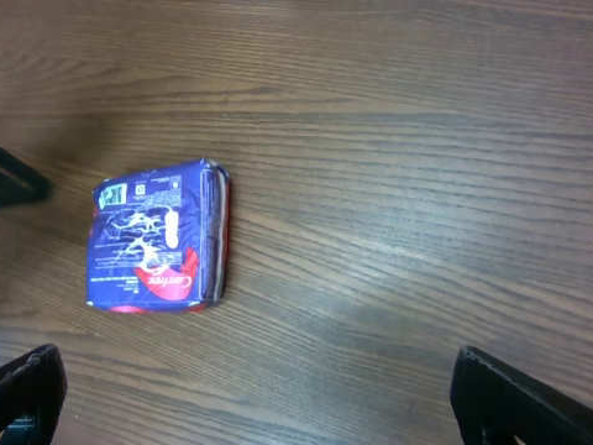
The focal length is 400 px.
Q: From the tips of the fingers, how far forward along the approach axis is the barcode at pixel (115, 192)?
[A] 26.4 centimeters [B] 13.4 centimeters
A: [A]
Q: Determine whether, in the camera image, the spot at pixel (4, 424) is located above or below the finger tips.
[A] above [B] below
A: [B]
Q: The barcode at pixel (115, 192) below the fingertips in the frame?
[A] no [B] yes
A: [A]
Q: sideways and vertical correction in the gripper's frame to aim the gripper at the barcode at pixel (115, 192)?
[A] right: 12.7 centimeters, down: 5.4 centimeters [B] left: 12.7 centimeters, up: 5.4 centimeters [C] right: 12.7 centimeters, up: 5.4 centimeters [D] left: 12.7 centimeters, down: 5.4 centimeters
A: [D]
